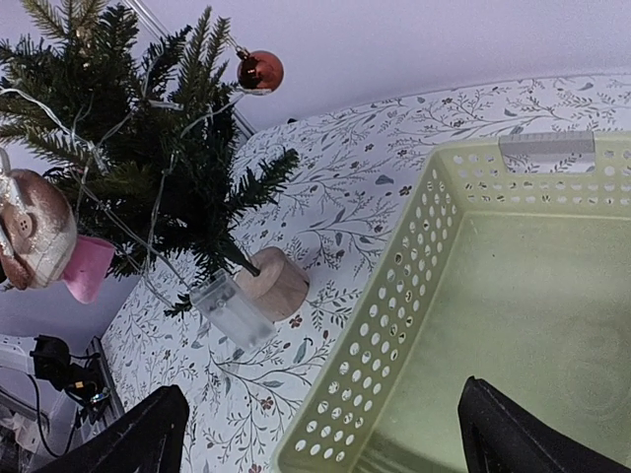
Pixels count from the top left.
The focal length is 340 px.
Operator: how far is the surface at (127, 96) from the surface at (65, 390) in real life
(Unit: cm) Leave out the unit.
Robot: 61.3
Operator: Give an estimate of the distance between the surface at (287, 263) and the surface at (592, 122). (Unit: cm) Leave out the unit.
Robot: 38.8
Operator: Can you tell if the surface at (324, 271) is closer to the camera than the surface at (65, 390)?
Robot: Yes
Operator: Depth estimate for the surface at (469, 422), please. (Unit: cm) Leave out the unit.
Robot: 8.8
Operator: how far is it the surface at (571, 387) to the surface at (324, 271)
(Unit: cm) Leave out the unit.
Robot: 28.3
